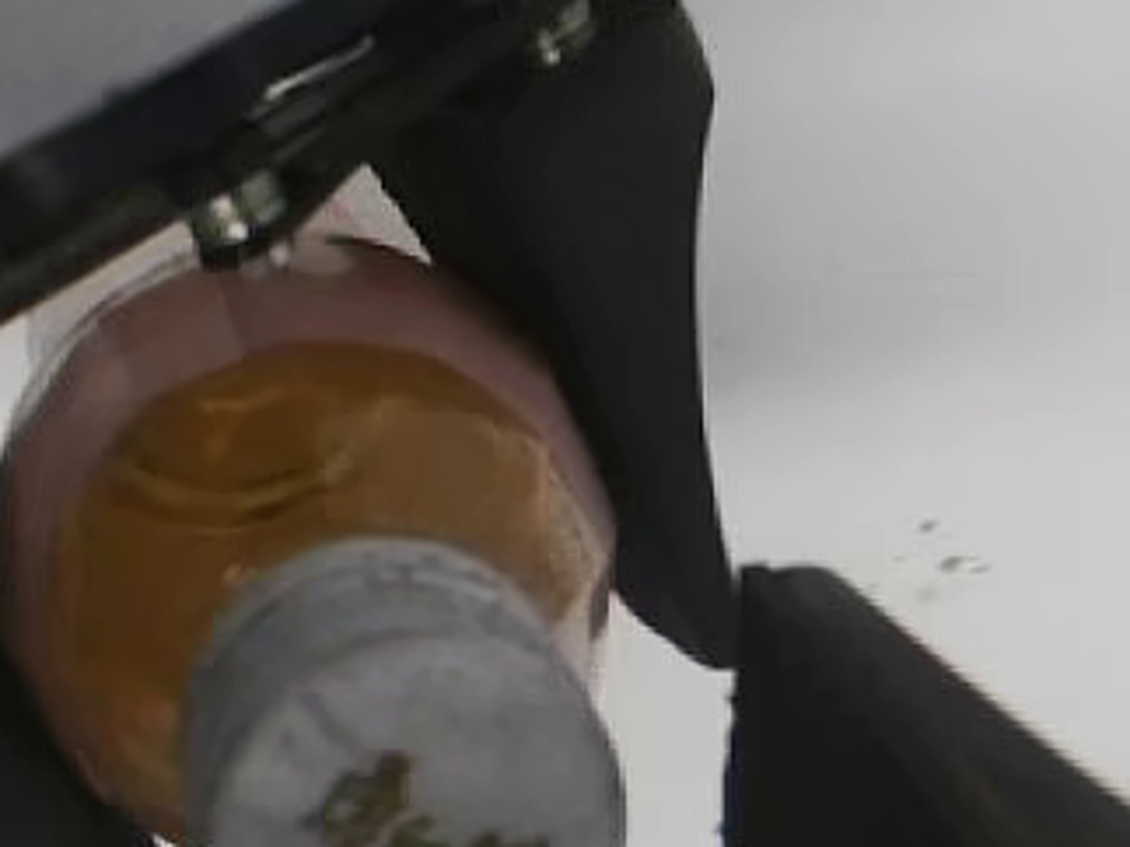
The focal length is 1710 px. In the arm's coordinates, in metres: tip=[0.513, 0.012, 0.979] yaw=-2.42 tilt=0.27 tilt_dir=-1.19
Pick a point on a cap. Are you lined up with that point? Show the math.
Cap: pixel (411, 782)
Spot straight below the gripper: (317, 708)
Error right in the image: about 0.004 m
Error up in the image: about -0.001 m
Image right, in the arm's axes = (cos(yaw), sin(yaw)) = (cos(-2.42), sin(-2.42)) = (-0.751, -0.661)
Image up, in the arm's axes = (-sin(yaw), cos(yaw)) = (0.661, -0.751)
Move = error right * image right + error up * image up = 0.004 * (-0.751, -0.661) + (-0.001) * (0.661, -0.751) = (-0.004, -0.002) m
Target = tip + move = (0.513, 0.012) + (-0.004, -0.002) = (0.509, 0.010) m
Length of the move = sqrt((-0.004)^2 + (-0.002)^2) = 0.004 m
Lined up (within 0.02 m)? 0.004 < 0.02, so yes
